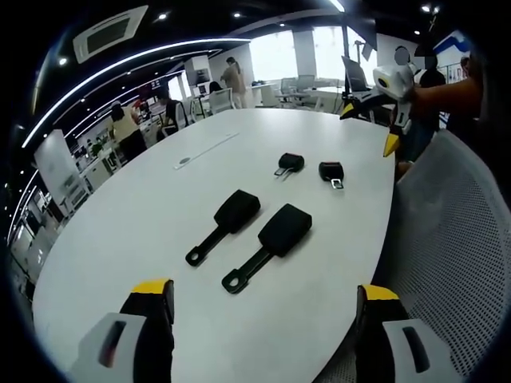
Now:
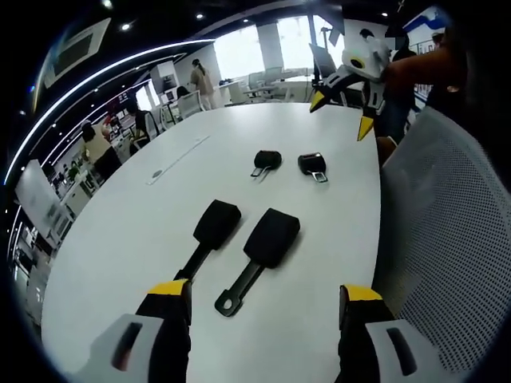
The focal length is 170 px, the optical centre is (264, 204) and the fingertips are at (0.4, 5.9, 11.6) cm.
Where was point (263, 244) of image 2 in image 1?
[277, 234]
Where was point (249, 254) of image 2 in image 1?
[262, 240]
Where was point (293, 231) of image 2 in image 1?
[305, 226]
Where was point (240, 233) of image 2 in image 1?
[257, 221]
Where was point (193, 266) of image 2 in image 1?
[208, 245]
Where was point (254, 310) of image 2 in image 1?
[259, 292]
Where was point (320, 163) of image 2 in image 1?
[339, 171]
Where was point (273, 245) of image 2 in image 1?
[285, 236]
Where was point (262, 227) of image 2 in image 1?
[277, 219]
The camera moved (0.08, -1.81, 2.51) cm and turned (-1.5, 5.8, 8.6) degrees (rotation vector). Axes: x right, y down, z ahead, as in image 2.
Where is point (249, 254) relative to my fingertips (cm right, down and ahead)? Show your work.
Match in image 1: (262, 240)
Lens distortion: too large to triangulate
Depth ≈ 21.3 cm
Right of the camera ≈ -2.0 cm
Down from the camera ≈ 6.4 cm
Offset = (right, down, depth) − fingertips = (-2.0, 6.4, 21.3) − (0.4, 5.9, 11.6) = (-2.4, 0.5, 9.7) cm
Between the fingers? no
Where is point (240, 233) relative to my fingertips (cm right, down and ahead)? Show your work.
Match in image 1: (257, 221)
Lens distortion: small
Corrected for the turn = (257, 221) rotated by (1.5, -5.8, -8.6) degrees = (242, 219)
Parallax in y = 219 − 233 = -14 px
Pixels from centre = 219 − 204 = 15 px
Depth = (focal length × move down − pixels from centre × move ahead) / parallax = (170 × (-1.81) − 15 × 2.51) / (-14) = (-307.7 − 37.65) / (-14) = -345.35 / (-14) = 24.7 cm
Right of the camera = (x − centre x) × depth / focal length = (240 − 264) × 24.7 / 170 = -3.5 cm
Down from the camera = (y − centre y) × depth / focal length = (233 − 204) × 24.7 / 170 = 4.2 cm
Offset = (right, down, depth) − fingertips = (-3.5, 4.2, 24.7) − (0.4, 5.9, 11.6) = (-3.9, -1.7, 13.1) cm
Between the fingers? no
